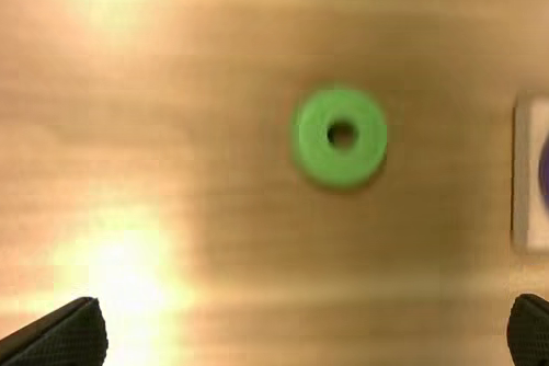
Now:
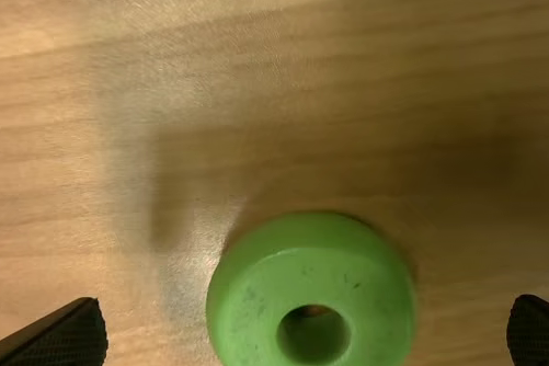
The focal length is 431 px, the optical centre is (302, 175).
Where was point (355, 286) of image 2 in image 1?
[364, 110]
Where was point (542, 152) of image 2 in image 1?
[441, 86]
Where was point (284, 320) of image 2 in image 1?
[327, 131]
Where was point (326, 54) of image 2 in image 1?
[355, 26]
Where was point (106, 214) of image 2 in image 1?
[244, 77]
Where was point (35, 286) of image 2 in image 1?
[194, 110]
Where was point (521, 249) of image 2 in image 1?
[433, 133]
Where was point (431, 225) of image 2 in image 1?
[393, 112]
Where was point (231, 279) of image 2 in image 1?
[311, 99]
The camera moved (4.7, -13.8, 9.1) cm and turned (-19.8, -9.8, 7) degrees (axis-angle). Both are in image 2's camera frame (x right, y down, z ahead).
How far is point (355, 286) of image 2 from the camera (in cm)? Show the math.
Match in image 1: (364, 110)
Lens distortion: small
With the camera's turn undone = (364, 110) rotated by (19.8, 9.8, -7) degrees = (436, -78)
Parallax in y = -78 - 286 = -364 px
Pixels from centre = -78 - 175 = -253 px
Depth = (focal length * move down - pixels from centre * move ahead) / parallax = (431 * (-13.8) - (-253) * 9.1) / (-364) = (-5947.8 - (-2302.3)) / (-364) = -3645.5 / (-364) = 10.0 cm
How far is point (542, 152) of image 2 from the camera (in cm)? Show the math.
Match in image 1: (441, 86)
Lens distortion: small
With the camera's turn undone = (441, 86) rotated by (19.8, 9.8, -7) degrees = (534, -132)
Parallax in y = -132 - 152 = -284 px
Pixels from centre = -132 - 175 = -307 px
Depth = (focal length * move down - pixels from centre * move ahead) / parallax = (431 * (-13.8) - (-307) * 9.1) / (-284) = (-5947.8 - (-2793.7)) / (-284) = -3154.1 / (-284) = 11.1 cm
